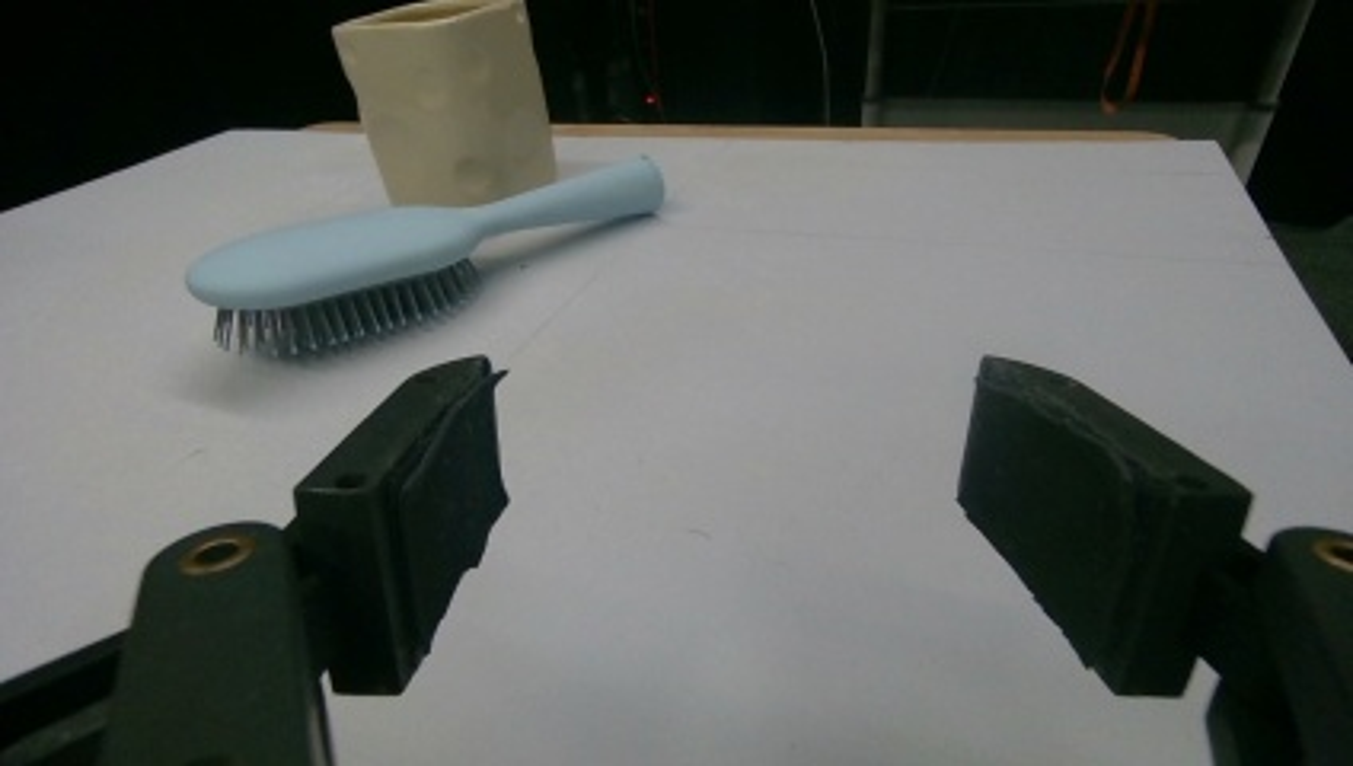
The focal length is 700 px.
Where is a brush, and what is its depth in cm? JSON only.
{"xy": [311, 285], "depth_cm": 26.5}
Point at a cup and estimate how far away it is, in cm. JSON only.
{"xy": [438, 55], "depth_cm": 32.6}
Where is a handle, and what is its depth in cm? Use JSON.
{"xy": [614, 193], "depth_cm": 35.8}
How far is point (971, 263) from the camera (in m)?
0.299
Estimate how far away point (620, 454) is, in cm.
22.1
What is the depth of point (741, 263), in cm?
32.3
